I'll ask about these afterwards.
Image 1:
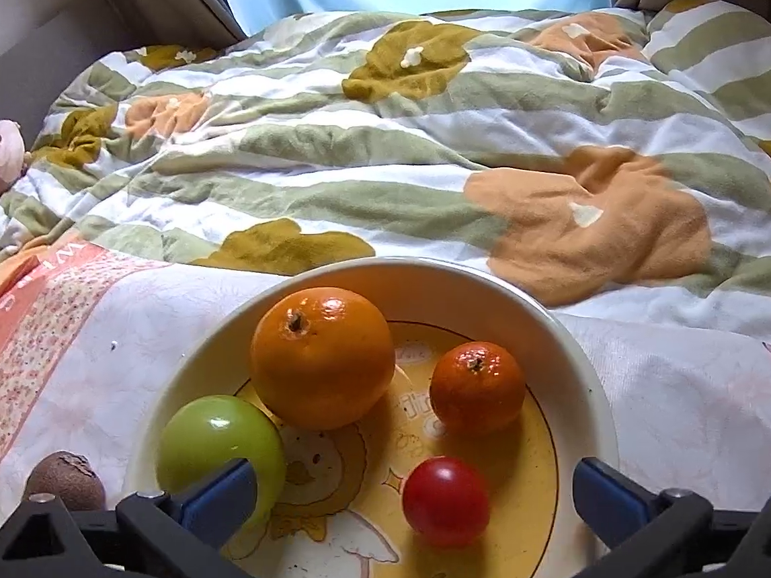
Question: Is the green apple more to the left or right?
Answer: left

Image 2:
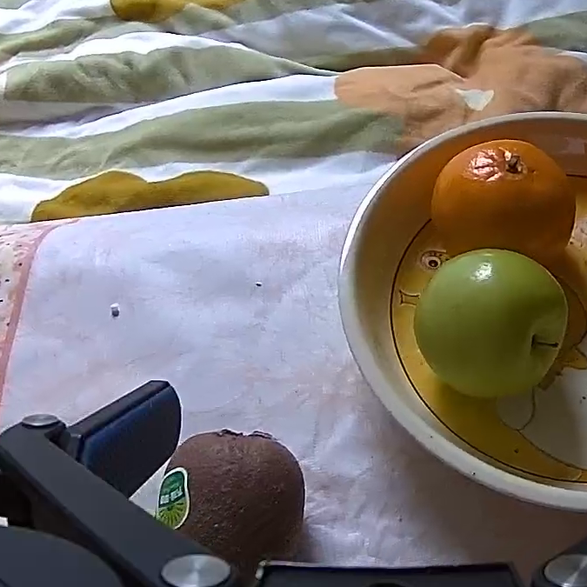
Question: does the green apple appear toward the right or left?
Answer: right

